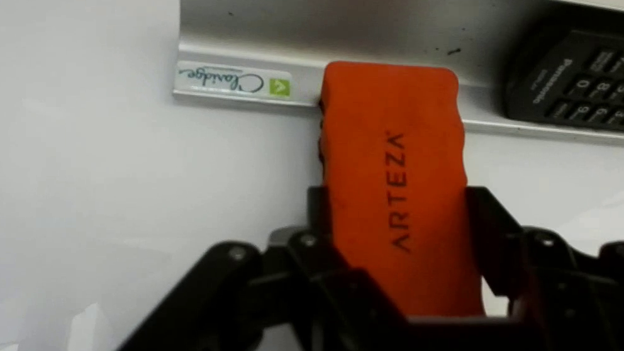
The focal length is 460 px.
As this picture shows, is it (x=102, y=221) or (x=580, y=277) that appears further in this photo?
(x=102, y=221)

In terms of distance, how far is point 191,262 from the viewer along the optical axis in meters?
0.181

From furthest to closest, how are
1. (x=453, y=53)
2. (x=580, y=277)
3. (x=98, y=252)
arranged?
(x=453, y=53)
(x=98, y=252)
(x=580, y=277)

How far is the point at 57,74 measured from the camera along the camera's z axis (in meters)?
0.204

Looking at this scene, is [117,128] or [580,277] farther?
[117,128]

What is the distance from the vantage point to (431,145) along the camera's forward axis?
175 millimetres

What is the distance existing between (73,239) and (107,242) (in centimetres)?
1.2

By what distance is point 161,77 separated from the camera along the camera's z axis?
214 mm

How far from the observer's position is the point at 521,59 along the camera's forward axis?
0.221 m

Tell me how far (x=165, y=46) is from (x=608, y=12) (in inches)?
7.94

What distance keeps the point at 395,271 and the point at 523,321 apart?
0.059 m

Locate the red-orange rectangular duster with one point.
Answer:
[392,125]

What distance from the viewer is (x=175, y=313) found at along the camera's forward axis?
0.314 ft

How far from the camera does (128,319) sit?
0.169 metres

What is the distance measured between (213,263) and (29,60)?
15.5 cm

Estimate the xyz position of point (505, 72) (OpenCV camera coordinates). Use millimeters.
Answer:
(101, -54, 239)

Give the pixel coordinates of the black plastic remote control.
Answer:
[616,87]

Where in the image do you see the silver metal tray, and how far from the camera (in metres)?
(270, 5), 0.195 metres

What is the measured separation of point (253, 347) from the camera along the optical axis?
0.395ft

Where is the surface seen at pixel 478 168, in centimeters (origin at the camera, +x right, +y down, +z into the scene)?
(8.3, -0.4, 23.0)
